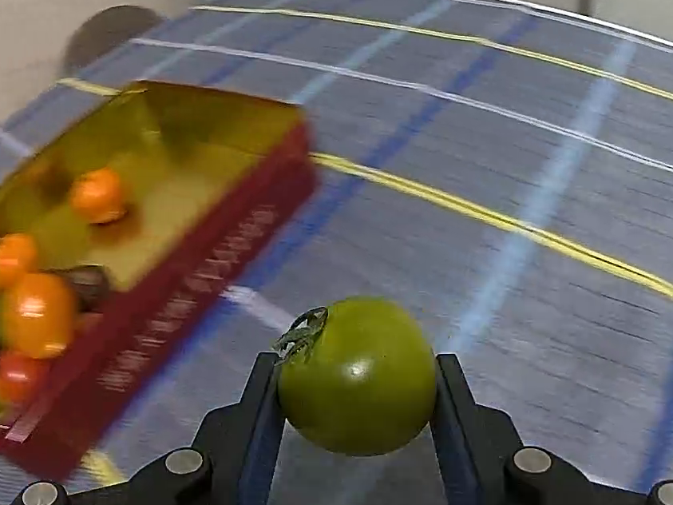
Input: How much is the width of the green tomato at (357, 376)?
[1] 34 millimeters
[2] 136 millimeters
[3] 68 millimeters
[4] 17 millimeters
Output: [1]
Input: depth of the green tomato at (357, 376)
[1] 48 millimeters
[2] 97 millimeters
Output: [2]
